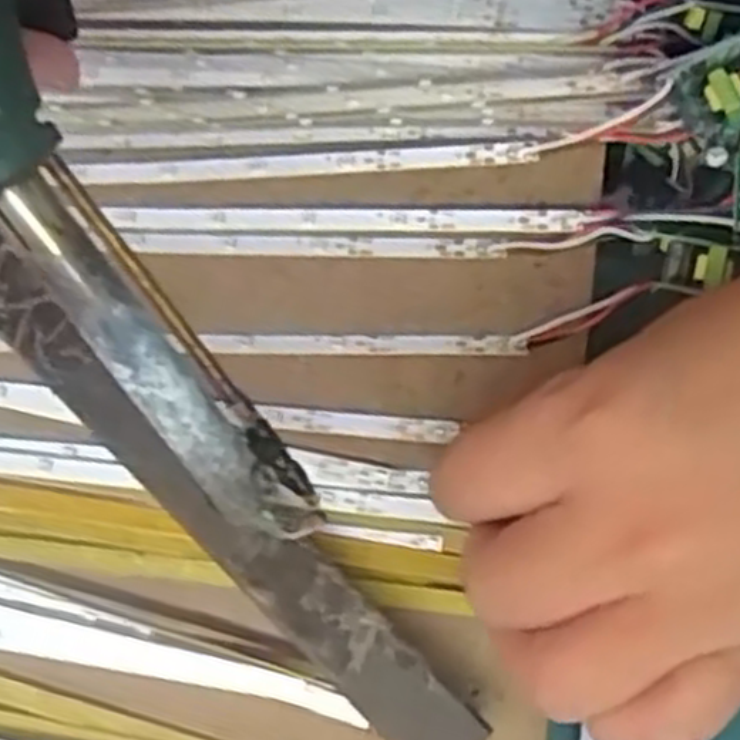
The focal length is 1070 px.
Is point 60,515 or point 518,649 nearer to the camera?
point 518,649

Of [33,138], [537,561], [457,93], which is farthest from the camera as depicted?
[457,93]

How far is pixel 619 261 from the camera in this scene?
297 mm

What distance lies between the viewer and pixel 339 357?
0.966ft

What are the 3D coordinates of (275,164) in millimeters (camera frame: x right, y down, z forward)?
(-26, -57, 294)

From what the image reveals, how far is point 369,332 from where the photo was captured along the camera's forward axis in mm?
292

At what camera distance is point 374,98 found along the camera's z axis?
28.7 cm

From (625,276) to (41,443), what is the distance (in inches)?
6.56

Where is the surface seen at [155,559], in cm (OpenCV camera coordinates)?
(-5.6, 5.0, 28.5)

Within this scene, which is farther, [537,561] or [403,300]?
[403,300]

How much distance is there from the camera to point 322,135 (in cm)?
29.8

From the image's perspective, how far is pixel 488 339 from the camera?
0.951ft

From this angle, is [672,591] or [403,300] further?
[403,300]

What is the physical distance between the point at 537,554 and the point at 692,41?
162mm

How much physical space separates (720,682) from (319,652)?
3.73 inches

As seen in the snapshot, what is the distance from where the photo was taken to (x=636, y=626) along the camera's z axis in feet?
0.705

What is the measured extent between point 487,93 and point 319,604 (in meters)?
0.141

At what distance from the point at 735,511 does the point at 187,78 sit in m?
0.186

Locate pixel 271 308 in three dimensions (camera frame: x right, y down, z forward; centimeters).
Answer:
(-2.7, -1.7, 29.7)

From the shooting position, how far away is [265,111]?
0.949 ft

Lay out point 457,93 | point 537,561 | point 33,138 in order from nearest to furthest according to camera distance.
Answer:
point 33,138 < point 537,561 < point 457,93

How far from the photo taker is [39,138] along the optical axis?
0.643ft

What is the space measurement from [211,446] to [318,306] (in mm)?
81
